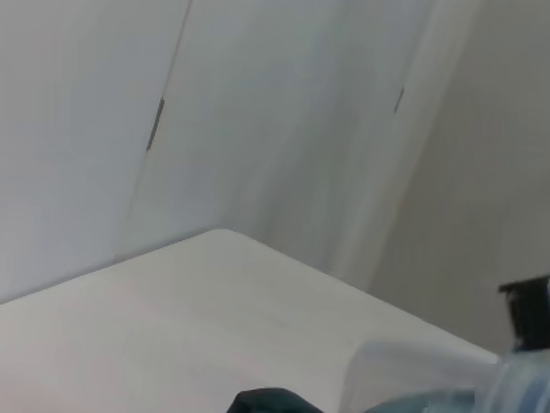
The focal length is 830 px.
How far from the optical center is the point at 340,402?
60.4cm

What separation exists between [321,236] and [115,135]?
71.2cm

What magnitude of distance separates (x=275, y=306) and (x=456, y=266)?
3.656 feet

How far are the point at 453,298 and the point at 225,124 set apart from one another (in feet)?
3.728

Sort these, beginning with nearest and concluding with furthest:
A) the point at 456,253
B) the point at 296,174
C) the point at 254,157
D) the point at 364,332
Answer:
the point at 364,332 → the point at 254,157 → the point at 296,174 → the point at 456,253

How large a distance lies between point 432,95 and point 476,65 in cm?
15.9

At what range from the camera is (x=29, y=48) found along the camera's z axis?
0.502 metres

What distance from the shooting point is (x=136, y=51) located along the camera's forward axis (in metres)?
0.606

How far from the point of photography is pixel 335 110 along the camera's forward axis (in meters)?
1.088

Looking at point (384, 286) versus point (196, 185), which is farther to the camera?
point (384, 286)

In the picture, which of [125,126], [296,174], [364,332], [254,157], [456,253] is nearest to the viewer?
[125,126]

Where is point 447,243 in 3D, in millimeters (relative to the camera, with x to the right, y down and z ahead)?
(373, 80, 1801)

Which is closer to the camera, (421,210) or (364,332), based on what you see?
(364,332)

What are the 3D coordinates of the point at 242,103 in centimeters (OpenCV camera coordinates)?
(-3.2, -10.0, 81.1)

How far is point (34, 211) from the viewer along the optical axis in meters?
0.580

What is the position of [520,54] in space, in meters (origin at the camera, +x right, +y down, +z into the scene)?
(0.496, -0.309, 1.684)

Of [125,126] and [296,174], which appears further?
[296,174]

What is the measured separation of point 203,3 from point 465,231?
1.227m

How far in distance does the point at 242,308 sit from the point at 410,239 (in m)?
1.154

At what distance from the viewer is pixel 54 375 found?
0.537m

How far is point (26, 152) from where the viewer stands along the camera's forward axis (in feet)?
1.782

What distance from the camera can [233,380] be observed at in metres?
0.608

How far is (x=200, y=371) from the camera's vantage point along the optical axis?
604 mm
